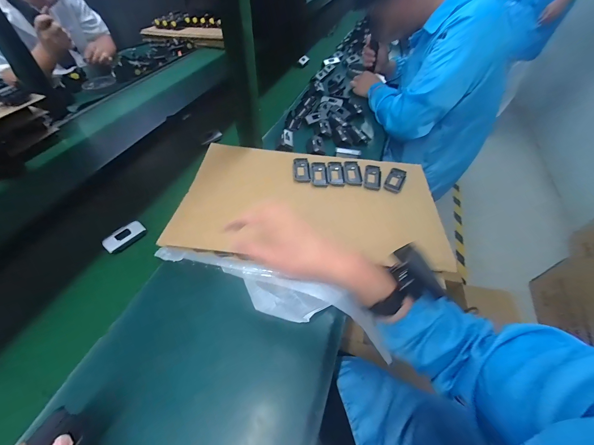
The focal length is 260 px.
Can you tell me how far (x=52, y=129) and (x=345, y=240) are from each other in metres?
0.941

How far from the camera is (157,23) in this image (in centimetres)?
135.6

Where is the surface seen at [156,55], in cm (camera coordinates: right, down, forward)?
(-63.6, -75.8, 117.8)

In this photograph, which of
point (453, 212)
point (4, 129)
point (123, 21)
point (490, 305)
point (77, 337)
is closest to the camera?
point (77, 337)

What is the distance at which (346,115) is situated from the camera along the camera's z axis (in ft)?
2.720

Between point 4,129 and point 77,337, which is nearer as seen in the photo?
point 77,337

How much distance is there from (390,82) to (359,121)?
1.005 ft

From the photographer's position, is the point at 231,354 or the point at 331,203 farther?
the point at 331,203

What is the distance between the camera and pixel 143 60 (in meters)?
1.069

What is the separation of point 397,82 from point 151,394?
1.153m

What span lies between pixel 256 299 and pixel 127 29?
6.993ft

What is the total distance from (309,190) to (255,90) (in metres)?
0.246

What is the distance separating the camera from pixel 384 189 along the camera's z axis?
569mm

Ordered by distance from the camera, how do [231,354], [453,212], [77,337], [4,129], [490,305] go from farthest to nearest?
[453,212]
[490,305]
[4,129]
[77,337]
[231,354]

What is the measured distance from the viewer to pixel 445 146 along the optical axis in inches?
33.66

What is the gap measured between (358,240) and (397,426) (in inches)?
13.11

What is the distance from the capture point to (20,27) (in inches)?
37.67

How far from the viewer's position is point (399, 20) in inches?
30.83

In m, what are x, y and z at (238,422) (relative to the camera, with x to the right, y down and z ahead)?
(-0.083, 0.285, 0.372)

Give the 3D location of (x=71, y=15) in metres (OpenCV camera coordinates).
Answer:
(-0.947, -0.872, 1.090)

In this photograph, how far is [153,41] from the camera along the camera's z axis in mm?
1219

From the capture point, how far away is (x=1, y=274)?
1.870 ft

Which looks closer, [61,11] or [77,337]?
[77,337]
